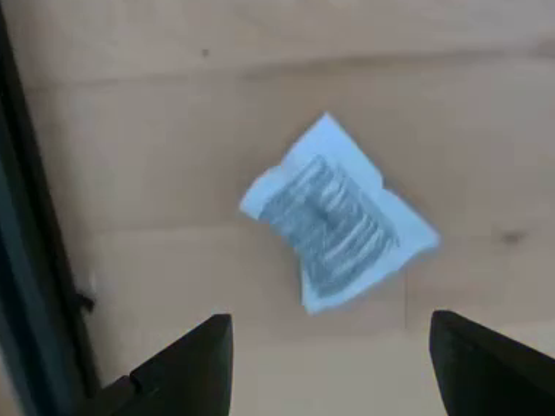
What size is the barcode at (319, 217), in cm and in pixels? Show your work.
Real size ~ 3.8 cm
Endpoints: (291, 182), (363, 271)
Apparent size = sqrt((363 - 291)**2 + (271 - 182)**2) = 114 px
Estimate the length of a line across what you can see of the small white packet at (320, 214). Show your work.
Real size ~ 5.0 cm
Endpoints: (277, 166), (379, 280)
Apparent size = sqrt((379 - 277)**2 + (280 - 166)**2) = 153 px
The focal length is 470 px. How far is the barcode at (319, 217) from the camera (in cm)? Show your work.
Depth = focal length * real size / apparent size = 470 * 3.8 / 114 = 15.7 cm
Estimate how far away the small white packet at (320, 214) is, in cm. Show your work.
Depth = focal length * real size / apparent size = 470 * 5.0 / 153 = 15.4 cm
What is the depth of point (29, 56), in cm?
13.6
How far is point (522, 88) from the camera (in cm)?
13.9
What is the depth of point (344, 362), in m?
0.173
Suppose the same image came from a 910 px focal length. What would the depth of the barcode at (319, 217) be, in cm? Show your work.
Depth = focal length * real size / apparent size = 910 * 3.8 / 114 = 30.3 cm
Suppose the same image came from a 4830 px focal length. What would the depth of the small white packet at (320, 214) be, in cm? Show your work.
Depth = focal length * real size / apparent size = 4830 * 5.0 / 153 = 157.8 cm
